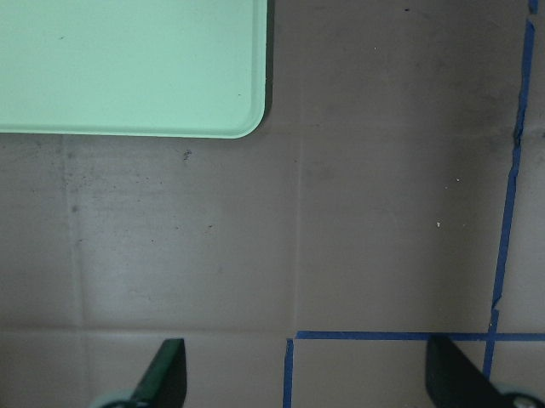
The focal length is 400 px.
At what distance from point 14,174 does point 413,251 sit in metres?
0.444

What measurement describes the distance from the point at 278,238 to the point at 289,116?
0.133 metres

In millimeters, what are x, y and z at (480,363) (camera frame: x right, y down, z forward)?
(244, 189, 466)

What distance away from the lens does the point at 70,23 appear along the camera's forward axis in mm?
396

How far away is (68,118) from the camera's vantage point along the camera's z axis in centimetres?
41.4

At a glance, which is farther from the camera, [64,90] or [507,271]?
[507,271]

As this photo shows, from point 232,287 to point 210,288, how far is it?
0.025 meters

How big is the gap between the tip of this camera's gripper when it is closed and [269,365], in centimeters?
33.5

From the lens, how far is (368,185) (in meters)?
0.428

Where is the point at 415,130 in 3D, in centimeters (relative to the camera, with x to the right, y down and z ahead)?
(14.8, -7.8, 41.7)

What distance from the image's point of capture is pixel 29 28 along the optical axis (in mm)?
396

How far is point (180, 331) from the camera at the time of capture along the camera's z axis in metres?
0.459

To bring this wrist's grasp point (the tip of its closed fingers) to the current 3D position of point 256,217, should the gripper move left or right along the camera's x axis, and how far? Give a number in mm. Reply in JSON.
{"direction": "left", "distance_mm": 31}

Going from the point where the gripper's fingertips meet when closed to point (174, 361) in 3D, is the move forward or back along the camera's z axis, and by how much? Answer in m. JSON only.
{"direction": "back", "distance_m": 0.029}

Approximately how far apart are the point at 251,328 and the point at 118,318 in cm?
15.3

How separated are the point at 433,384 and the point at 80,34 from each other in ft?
1.414

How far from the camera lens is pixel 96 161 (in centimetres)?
42.4

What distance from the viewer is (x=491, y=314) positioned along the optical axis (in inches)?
17.91

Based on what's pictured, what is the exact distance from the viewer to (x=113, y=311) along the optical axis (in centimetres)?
45.5

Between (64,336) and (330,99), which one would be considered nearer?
(330,99)

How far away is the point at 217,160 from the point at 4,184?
0.769 ft

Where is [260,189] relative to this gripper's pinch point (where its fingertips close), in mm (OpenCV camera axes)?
(-27, -73, 269)

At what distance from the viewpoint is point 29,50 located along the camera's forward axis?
0.401m

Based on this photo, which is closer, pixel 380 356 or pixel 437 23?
pixel 437 23

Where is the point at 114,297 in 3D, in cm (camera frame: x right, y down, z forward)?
(-18.2, 10.7, 45.2)
